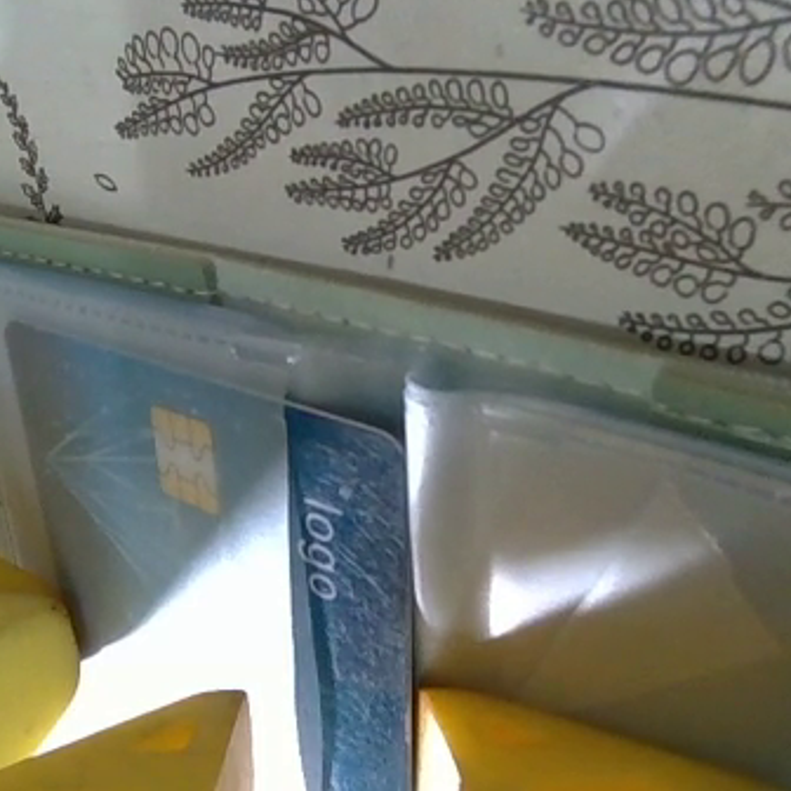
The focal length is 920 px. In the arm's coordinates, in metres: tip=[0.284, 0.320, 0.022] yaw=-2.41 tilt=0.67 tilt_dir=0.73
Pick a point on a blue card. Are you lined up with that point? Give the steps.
Blue card: pixel (344, 594)
Going straight down, the gripper lands at: (356, 713)
Offset right in the image ≈ -0.002 m
Offset up in the image ≈ 0.014 m
Image right, in the arm's axes = (cos(yaw), sin(yaw)) = (cos(-2.41), sin(-2.41)) = (-0.744, -0.668)
Image up, in the arm's axes = (-sin(yaw), cos(yaw)) = (0.668, -0.744)
Move = offset right × image right + offset up × image up = -0.002 × (-0.744, -0.668) + 0.014 × (0.668, -0.744) = (0.011, -0.009) m
Goal = tip + move = (0.284, 0.320) + (0.011, -0.009) = (0.295, 0.311) m
Length of the move = √(0.011² + (-0.009)²) = 0.014 m
Lined up (within 0.02 m)? 0.014 < 0.02, so yes
